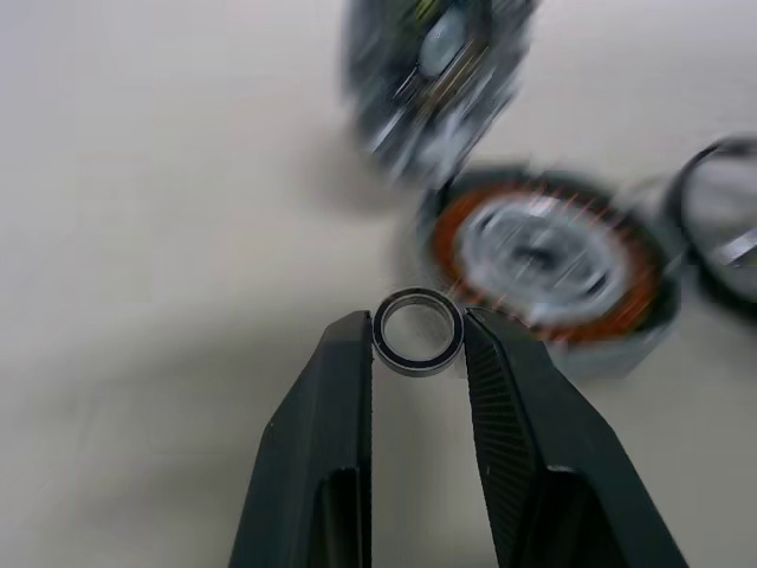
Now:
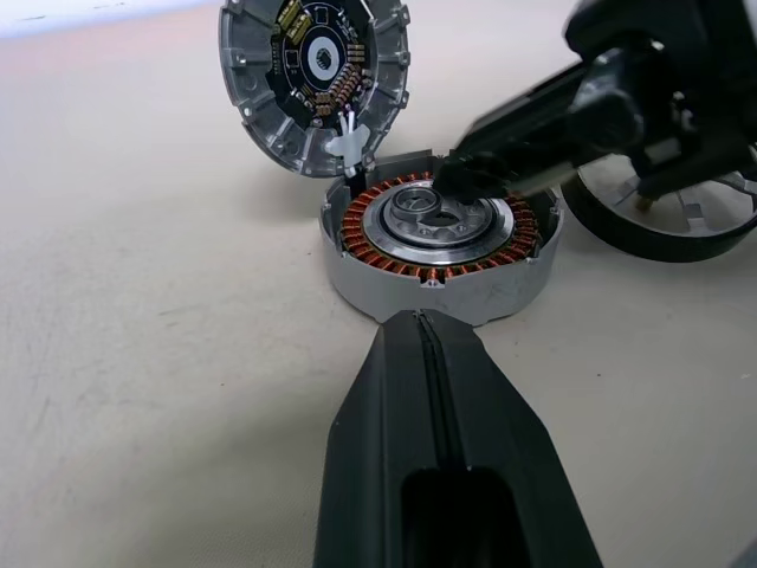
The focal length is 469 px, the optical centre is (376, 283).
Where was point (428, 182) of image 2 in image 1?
[522, 205]
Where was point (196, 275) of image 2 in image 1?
[247, 271]
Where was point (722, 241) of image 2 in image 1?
out of view
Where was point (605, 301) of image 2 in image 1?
[693, 375]
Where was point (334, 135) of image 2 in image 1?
[432, 140]
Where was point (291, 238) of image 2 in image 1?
[354, 238]
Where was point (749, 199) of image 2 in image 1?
out of view
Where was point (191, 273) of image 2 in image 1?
[240, 268]
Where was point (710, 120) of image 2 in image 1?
out of view
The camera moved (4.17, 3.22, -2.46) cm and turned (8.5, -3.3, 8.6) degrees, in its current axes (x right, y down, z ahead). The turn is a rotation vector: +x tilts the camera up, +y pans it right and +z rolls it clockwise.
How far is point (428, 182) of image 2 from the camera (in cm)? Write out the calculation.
Match in image 1: (522, 205)
Lens distortion: small
Without the rotation = (522, 205) rotated by (-8.5, 3.3, -8.6) degrees = (541, 251)
Disparity in x = 541 - 428 = 113 px
Pixels from centre = 541 - 376 = 165 px
Depth = (focal length * move right - pixels from centre * move ahead) / disparity = (469 * 4.17 - 165 * (-2.46)) / 113 = (1955.73 - (-405.9)) / 113 = 2361.63 / 113 = 20.9 cm
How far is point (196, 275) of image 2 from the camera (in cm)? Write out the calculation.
Match in image 1: (247, 271)
Lens distortion: small
Without the rotation = (247, 271) rotated by (-8.5, 3.3, -8.6) degrees = (279, 358)
Disparity in x = 279 - 196 = 83 px
Pixels from centre = 279 - 376 = -97 px
Depth = (focal length * move right - pixels from centre * move ahead) / disparity = (469 * 4.17 - (-97) * (-2.46)) / 83 = (1955.73 - 238.62) / 83 = 1717.11 / 83 = 20.7 cm
